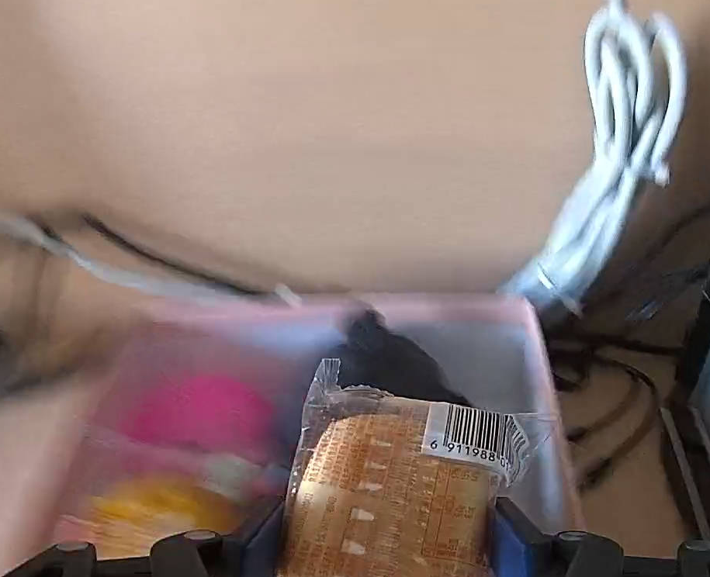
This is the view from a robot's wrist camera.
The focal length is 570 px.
depth excess of the spot at (428, 263) over the spot at (206, 398):
5.9 cm
distance from the spot at (225, 78) to the spot at (380, 145):
8.2 cm
farther one between the spot at (380, 145) and the spot at (341, 470):
The spot at (380, 145)
depth to the spot at (225, 78):
26.4 cm
the spot at (240, 449) → the spot at (12, 485) length:
15.0 cm
